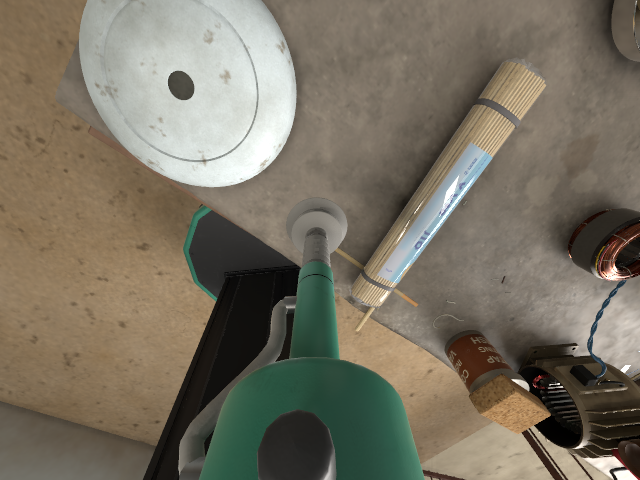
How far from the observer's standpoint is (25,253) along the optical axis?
1.134 meters

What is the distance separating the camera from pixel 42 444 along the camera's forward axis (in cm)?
150.9

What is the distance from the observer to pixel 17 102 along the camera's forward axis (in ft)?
2.926

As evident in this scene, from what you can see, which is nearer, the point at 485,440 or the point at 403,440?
the point at 403,440

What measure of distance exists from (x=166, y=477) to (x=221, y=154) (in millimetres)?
537

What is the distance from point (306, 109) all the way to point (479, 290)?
40.2cm

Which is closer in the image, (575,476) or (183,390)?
(183,390)

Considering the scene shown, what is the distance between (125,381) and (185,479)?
201.0cm

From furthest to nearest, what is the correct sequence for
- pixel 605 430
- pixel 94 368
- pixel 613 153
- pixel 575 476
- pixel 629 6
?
pixel 575 476, pixel 94 368, pixel 605 430, pixel 613 153, pixel 629 6

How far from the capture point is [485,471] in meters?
2.503

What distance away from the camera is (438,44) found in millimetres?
282

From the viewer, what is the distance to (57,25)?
2.667ft

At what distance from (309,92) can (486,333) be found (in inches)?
20.46

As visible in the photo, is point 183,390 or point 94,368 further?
point 94,368

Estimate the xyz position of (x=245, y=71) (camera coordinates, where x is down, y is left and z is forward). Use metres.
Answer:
(-0.158, 0.070, 0.243)

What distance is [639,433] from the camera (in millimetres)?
409

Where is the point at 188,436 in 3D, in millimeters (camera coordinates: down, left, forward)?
(53, 35, 70)

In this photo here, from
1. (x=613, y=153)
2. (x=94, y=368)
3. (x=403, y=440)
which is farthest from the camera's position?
(x=94, y=368)

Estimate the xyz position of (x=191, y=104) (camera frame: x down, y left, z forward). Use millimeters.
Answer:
(-129, 123, 248)

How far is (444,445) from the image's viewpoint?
2.205 m

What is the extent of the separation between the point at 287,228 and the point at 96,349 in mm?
1807

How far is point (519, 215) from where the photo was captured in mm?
387

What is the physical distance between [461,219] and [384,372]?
1.617 m
